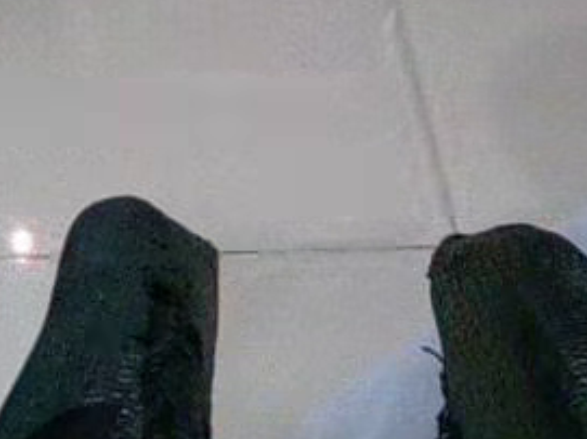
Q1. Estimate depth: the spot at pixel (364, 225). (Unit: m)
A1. 0.852 m.

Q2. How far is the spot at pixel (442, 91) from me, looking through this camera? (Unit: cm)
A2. 97.7 cm.

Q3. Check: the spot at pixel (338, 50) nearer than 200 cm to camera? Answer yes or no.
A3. Yes.

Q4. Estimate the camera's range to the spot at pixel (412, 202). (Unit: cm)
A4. 87.2 cm.

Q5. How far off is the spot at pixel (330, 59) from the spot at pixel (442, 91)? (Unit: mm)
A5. 136 mm.

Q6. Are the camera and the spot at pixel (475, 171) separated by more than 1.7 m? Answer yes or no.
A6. No.

